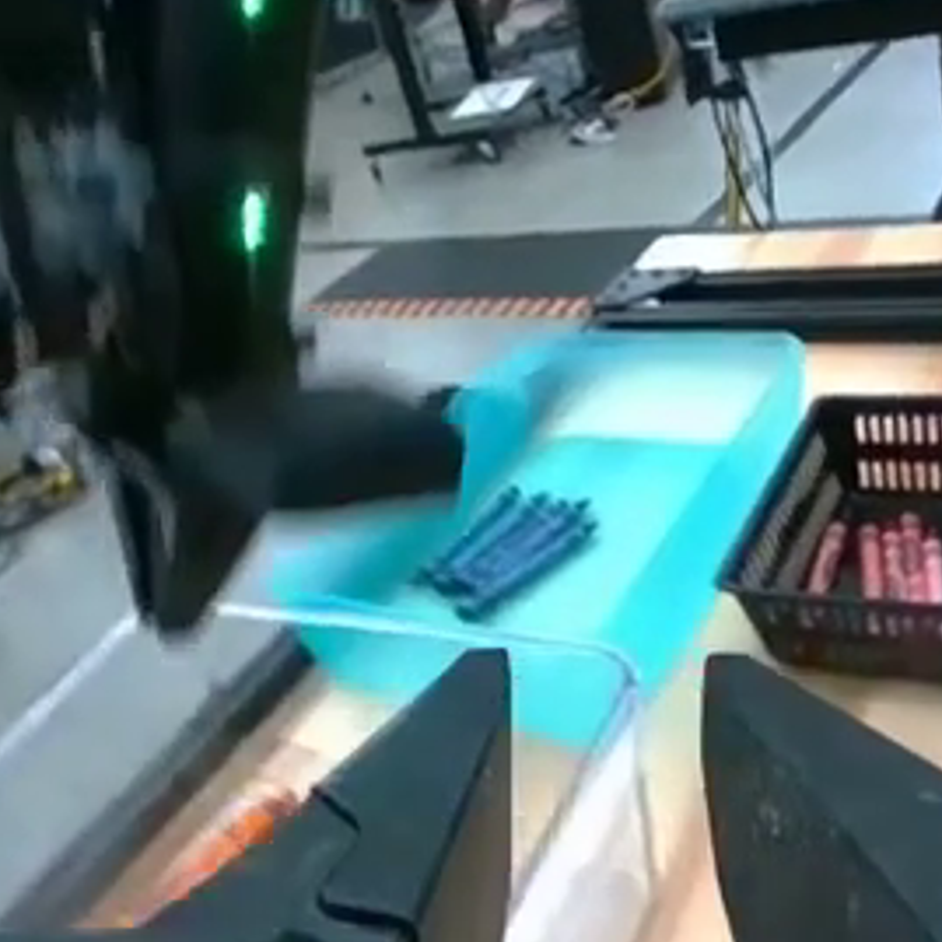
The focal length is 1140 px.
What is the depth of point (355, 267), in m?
3.751
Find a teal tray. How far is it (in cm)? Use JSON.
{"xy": [642, 425], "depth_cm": 67.8}
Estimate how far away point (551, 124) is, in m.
4.496
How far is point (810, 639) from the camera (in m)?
0.466
